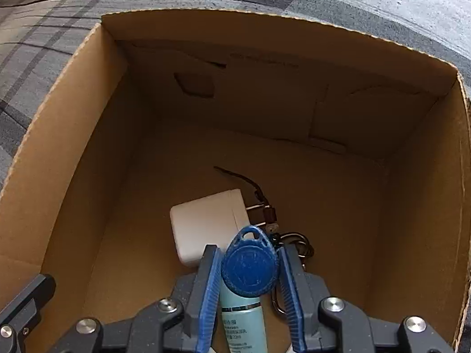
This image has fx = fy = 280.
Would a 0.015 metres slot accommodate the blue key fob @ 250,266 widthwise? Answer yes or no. no
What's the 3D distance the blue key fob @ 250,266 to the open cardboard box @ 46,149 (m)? 0.124 metres
